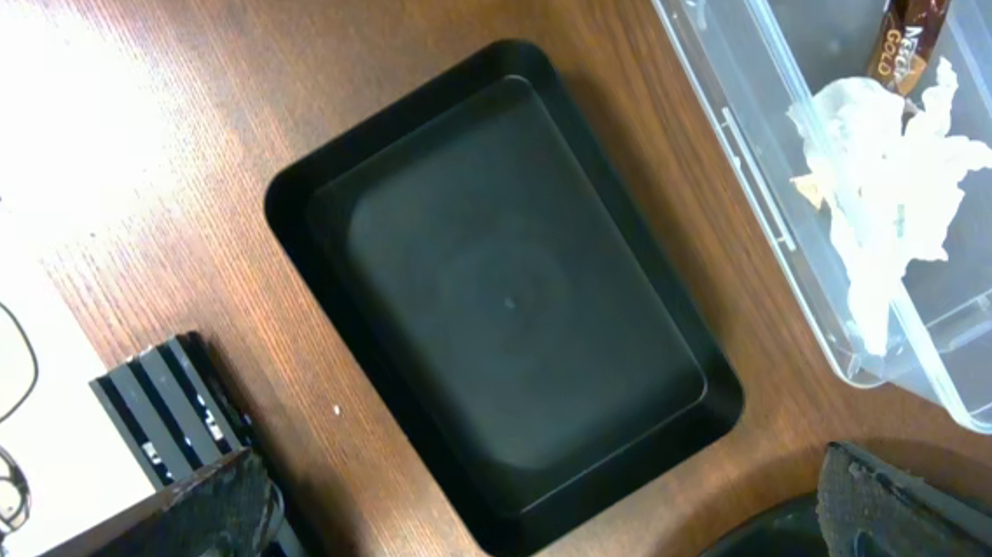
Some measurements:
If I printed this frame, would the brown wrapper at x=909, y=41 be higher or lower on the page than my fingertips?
higher
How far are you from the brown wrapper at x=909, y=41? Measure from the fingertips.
about 15.5 inches
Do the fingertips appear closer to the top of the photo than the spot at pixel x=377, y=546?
yes
